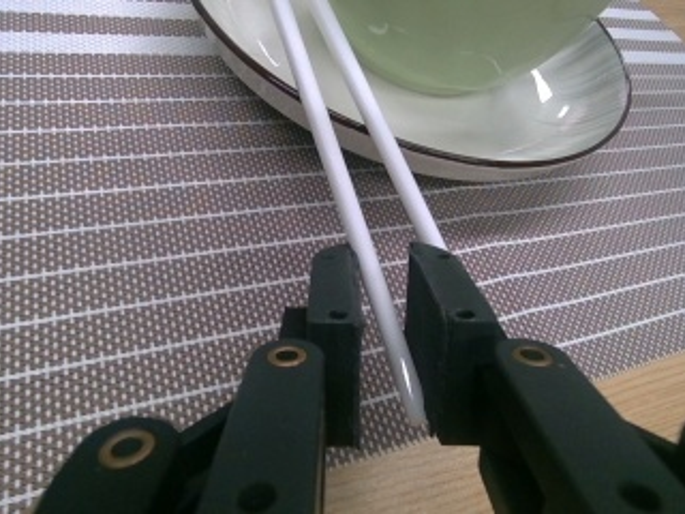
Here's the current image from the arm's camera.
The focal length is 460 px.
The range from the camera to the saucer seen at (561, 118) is 18.8 cm.
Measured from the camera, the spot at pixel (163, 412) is 10.5 cm away.
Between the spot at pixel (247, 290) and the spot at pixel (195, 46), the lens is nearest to the spot at pixel (247, 290).
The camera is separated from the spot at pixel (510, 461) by 6.9 cm.
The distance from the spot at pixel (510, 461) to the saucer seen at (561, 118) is 16.0 cm.
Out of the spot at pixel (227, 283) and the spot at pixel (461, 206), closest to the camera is the spot at pixel (227, 283).
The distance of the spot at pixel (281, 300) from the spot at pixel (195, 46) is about 11.2 cm.
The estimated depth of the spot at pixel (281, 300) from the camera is 12.9 cm.
